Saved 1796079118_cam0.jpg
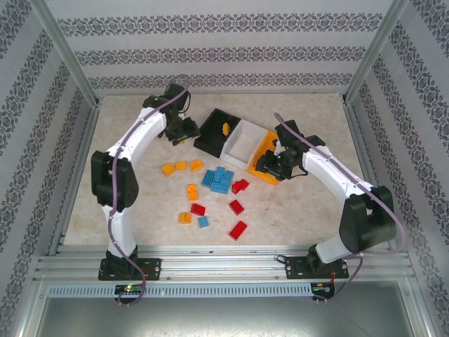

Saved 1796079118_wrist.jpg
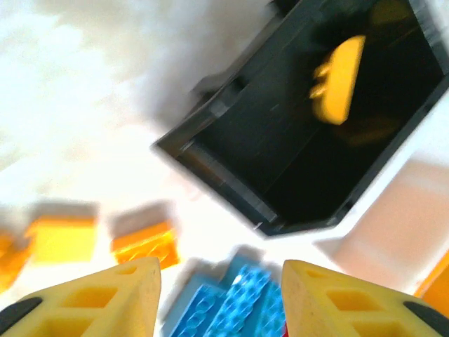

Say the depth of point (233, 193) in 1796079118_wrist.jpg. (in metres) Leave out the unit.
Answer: 0.196
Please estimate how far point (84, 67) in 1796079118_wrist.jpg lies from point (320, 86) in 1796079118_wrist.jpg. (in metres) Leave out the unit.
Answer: 0.176
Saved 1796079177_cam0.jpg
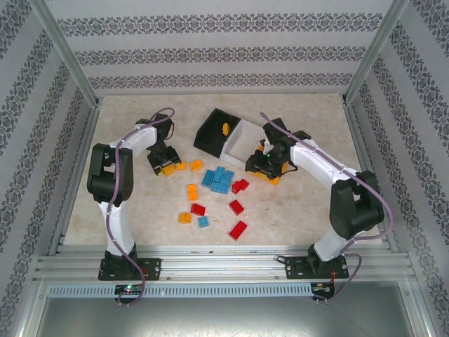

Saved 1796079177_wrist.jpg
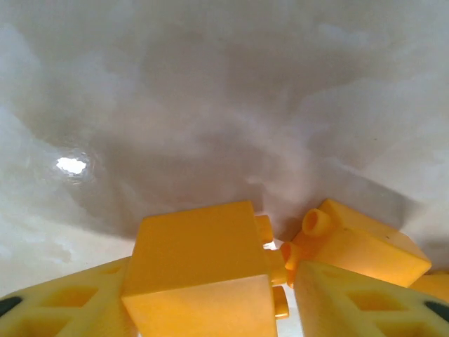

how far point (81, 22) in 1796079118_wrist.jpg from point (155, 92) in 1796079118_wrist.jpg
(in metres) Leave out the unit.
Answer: 0.062
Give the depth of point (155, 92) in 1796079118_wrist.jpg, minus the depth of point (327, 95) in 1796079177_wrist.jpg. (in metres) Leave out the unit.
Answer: 0.122
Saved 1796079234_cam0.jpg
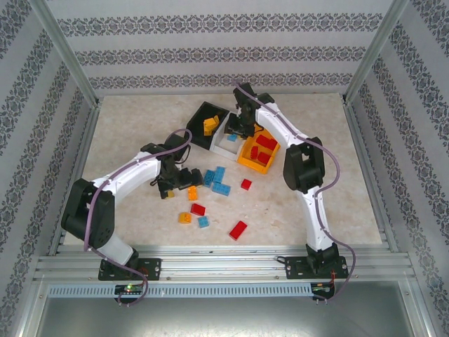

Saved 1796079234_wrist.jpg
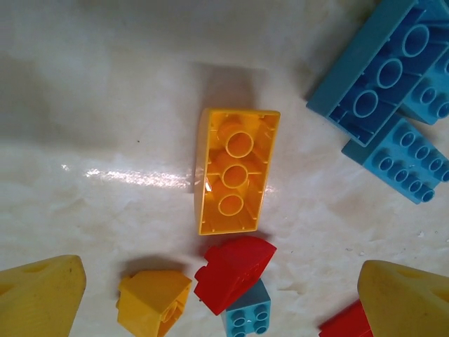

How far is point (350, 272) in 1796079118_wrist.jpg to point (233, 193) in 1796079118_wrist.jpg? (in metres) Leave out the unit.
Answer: 0.182
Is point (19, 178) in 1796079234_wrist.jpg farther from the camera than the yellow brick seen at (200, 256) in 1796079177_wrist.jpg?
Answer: Yes.
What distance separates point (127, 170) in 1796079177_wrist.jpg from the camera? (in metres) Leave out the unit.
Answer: 0.087
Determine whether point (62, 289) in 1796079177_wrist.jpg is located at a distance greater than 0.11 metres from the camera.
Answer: No.
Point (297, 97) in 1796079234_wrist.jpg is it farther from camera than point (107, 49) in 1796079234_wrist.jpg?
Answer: Yes.
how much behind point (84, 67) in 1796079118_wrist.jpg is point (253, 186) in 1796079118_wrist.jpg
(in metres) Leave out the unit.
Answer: 0.062
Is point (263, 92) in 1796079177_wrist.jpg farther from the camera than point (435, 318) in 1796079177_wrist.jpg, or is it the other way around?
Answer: point (263, 92) in 1796079177_wrist.jpg
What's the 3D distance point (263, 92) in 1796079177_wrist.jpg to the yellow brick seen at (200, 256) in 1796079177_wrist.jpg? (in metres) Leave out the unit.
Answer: 0.049
